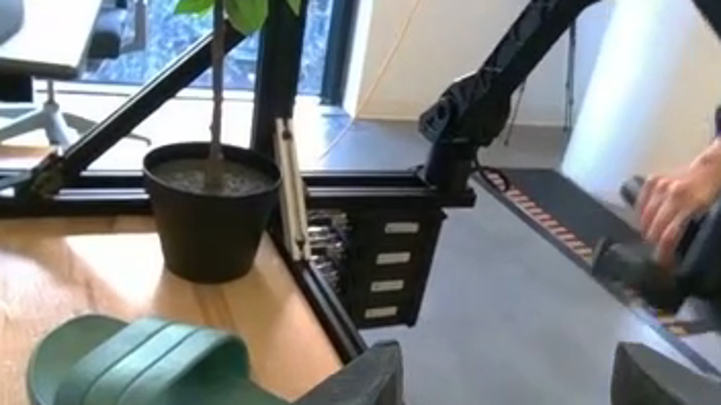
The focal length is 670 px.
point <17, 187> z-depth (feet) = 2
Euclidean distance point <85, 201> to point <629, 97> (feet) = 10
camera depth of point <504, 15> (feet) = 11
